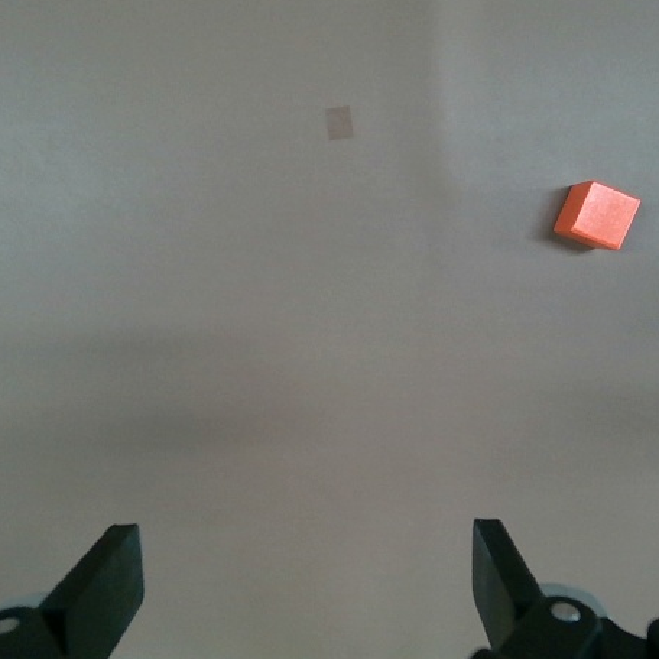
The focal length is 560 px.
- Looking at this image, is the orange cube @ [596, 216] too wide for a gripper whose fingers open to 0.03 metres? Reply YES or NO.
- YES.
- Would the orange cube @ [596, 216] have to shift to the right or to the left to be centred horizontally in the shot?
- Left.
